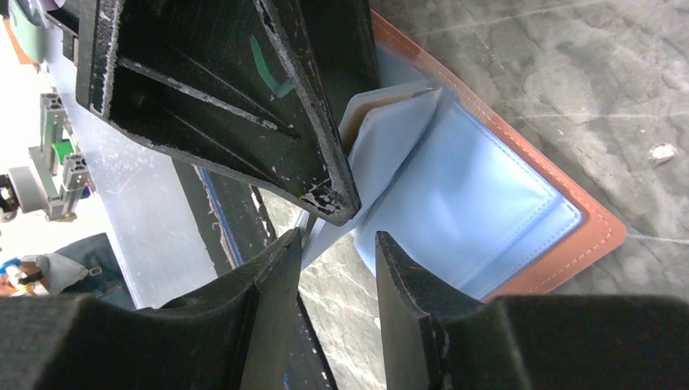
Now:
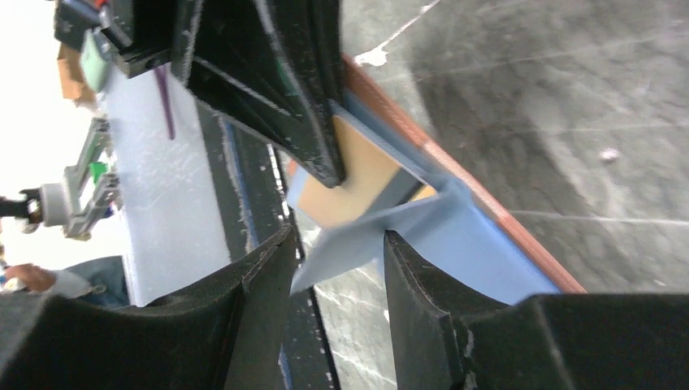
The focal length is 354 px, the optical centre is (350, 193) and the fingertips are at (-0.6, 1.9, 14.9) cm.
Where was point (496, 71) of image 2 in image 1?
[497, 29]
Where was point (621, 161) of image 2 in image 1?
[679, 161]
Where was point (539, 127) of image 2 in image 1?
[561, 110]
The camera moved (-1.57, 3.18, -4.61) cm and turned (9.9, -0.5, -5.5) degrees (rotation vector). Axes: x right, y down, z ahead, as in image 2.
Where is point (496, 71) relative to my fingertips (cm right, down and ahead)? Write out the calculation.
Match in image 1: (497, 29)
Lens distortion: small
Corrected for the turn = (497, 29) rotated by (-9.9, 0.5, 5.5) degrees = (503, 112)
Shift in y = 112 − 71 = 41 px
Pixels from centre = 112 − 193 = -81 px
Depth = (focal length × move down − pixels from centre × move ahead) / shift = (354 × 3.18 − (-81) × (-4.61)) / 41 = (1125.72 − 373.41) / 41 = 752.31 / 41 = 18.3 cm
Right of the camera = (x − centre x) × depth / focal length = (496 − 350) × 18.3 / 354 = 7.5 cm
Down from the camera = (y − centre y) × depth / focal length = (71 − 193) × 18.3 / 354 = -6.3 cm
Offset = (right, down, depth) − fingertips = (7.5, -6.3, 18.3) − (-0.6, 1.9, 14.9) = (8.1, -8.2, 3.4) cm
Would closing now pinch that exact spot? no
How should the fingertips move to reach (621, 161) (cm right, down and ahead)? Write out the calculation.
Match in image 1: (679, 161)
Lens distortion: small
Corrected for the turn = (679, 161) rotated by (-9.9, 0.5, 5.5) degrees = (686, 255)
Shift in y = 255 − 161 = 94 px
Pixels from centre = 255 − 193 = 62 px
Depth = (focal length × move down − pixels from centre × move ahead) / shift = (354 × 3.18 − 62 × (-4.61)) / 94 = (1125.72 − (-285.82)) / 94 = 1411.54 / 94 = 15.0 cm
Right of the camera = (x − centre x) × depth / focal length = (621 − 350) × 15.0 / 354 = 11.5 cm
Down from the camera = (y − centre y) × depth / focal length = (161 − 193) × 15.0 / 354 = -1.4 cm
Offset = (right, down, depth) − fingertips = (11.5, -1.4, 15.0) − (-0.6, 1.9, 14.9) = (12.1, -3.3, 0.1) cm
Would closing now pinch that exact spot? no
